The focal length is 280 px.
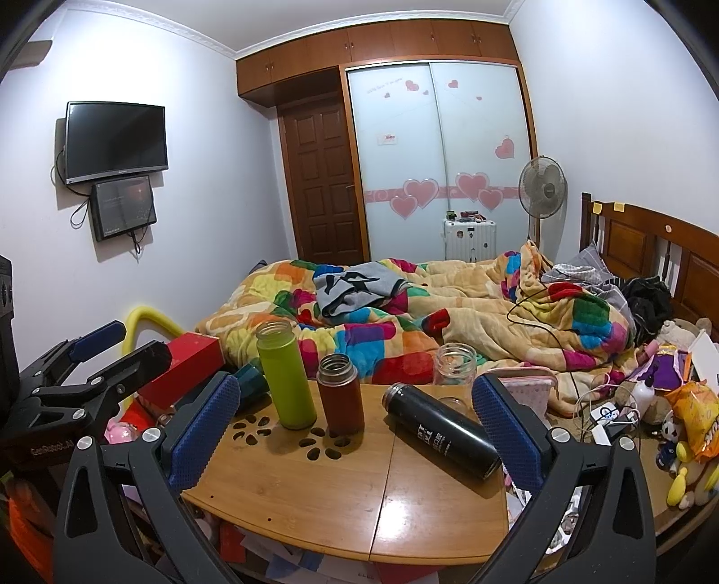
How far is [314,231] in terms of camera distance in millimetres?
3035

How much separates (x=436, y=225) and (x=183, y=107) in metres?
2.214

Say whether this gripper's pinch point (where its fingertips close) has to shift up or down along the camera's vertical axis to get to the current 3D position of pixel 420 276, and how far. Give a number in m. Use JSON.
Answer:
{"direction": "up", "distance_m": 0.139}

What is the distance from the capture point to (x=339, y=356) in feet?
1.300

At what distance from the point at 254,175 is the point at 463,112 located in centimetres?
199.0

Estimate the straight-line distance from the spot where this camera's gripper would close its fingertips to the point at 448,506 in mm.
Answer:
282

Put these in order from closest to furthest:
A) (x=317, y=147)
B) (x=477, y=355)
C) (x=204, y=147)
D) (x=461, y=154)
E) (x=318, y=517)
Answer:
(x=318, y=517)
(x=477, y=355)
(x=204, y=147)
(x=461, y=154)
(x=317, y=147)

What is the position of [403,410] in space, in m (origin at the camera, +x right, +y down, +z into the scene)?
(0.074, 0.164, 0.380)

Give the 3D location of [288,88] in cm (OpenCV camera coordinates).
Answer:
(-63.0, -203.5, 207.4)

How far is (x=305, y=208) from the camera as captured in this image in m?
2.953

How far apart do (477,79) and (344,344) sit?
2.332m

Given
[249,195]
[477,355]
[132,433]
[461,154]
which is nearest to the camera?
[132,433]

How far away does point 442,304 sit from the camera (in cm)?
89.8

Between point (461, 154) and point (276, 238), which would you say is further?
point (276, 238)

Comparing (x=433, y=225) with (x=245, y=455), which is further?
(x=433, y=225)

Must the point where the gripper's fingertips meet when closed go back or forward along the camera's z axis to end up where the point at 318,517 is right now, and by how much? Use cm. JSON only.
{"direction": "forward", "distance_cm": 13.5}

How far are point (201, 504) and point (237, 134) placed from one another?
2.674 metres

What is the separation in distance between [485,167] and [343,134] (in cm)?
148.9

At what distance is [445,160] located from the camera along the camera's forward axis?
77.04 inches

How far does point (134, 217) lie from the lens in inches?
42.46

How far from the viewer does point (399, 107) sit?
185.3cm

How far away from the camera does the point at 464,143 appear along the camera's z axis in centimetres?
185.5

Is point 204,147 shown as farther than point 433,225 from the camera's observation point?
No

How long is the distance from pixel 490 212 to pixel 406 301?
1598 mm

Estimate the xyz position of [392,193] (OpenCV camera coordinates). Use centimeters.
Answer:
(32.2, -86.9, 217.8)

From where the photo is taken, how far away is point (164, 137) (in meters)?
1.175

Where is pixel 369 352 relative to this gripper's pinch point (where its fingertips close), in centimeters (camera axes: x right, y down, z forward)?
(4.0, 10.2, 57.9)
